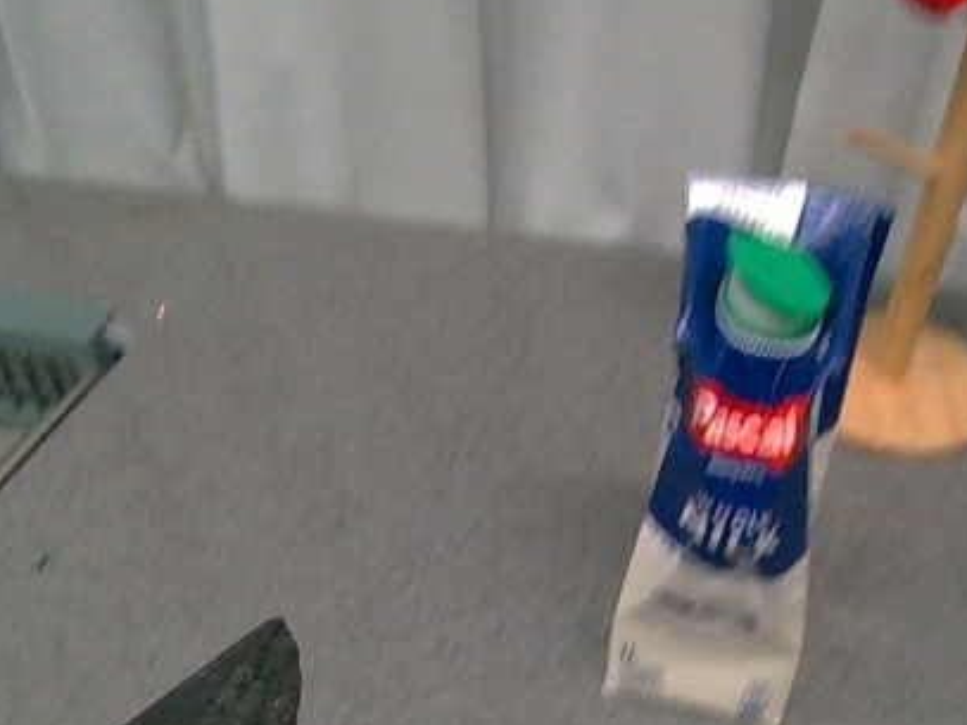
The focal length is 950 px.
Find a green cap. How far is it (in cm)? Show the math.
Position in the image: (778, 293)
Edges: (730, 275), (825, 305)
Apparent size = √((825 - 730)² + (305 - 275)²) = 100 px
True size ≈ 2.9 cm
Distance = focal length × true size / apparent size = 950 × 2.9 / 100 = 27.6 cm
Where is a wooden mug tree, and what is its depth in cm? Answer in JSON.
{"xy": [925, 393], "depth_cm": 54.8}
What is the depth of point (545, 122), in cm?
64.5
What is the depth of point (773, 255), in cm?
27.5
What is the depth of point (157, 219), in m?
0.679
